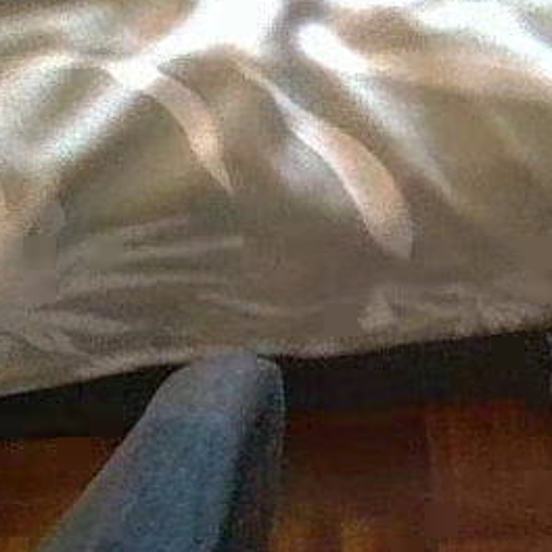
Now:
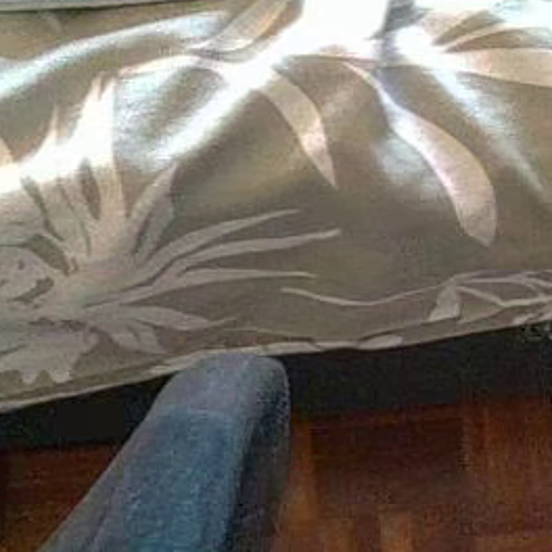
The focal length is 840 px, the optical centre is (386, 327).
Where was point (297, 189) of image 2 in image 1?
[194, 195]
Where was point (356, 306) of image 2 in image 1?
[277, 314]
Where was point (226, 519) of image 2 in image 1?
on the gripper
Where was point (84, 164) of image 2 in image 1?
out of view
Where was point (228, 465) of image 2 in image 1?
on the gripper
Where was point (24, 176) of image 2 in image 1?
out of view
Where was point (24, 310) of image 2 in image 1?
out of view
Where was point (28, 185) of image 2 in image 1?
out of view
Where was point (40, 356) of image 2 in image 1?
out of view
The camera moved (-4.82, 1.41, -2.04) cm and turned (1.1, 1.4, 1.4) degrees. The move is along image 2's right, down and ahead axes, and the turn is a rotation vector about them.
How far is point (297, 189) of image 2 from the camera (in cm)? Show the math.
Same point in image 1: (194, 195)
Lens distortion: small
With the camera's turn undone = (194, 195) rotated by (-1.1, -1.4, -1.4) degrees = (170, 216)
Disparity in x = 170 - 297 = -127 px
Pixels from centre = 170 - 386 = -216 px
Depth = (focal length * move right - pixels from centre * move ahead) / disparity = (840 * (-4.82) - (-216) * (-2.04)) / (-127) = (-4048.8 - 440.64) / (-127) = -4489.44 / (-127) = 35.3 cm
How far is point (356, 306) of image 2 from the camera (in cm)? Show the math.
Same point in image 1: (277, 314)
Lens distortion: small
With the camera's turn undone = (277, 314) rotated by (-1.1, -1.4, -1.4) degrees = (256, 333)
Disparity in x = 256 - 356 = -100 px
Pixels from centre = 256 - 386 = -130 px
Depth = (focal length * move right - pixels from centre * move ahead) / disparity = (840 * (-4.82) - (-130) * (-2.04)) / (-100) = (-4048.8 - 265.2) / (-100) = -4314 / (-100) = 43.1 cm
